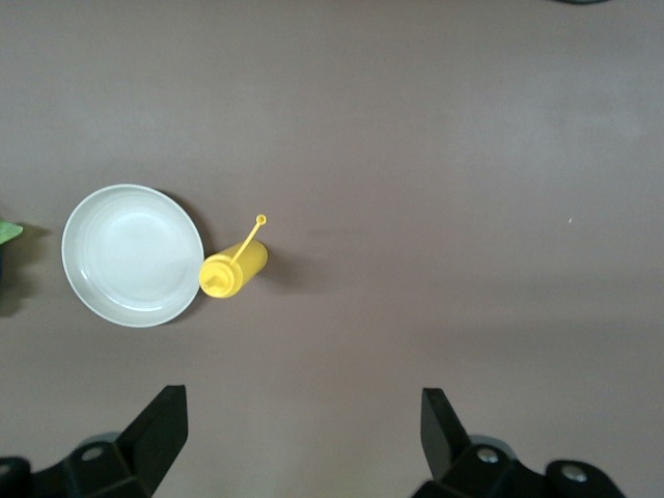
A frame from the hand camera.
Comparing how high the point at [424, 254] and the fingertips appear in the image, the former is higher.
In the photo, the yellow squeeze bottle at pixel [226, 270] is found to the left of the gripper.
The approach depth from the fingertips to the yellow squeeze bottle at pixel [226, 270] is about 25.4 cm.
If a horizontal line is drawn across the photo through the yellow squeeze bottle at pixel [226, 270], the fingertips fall below it.
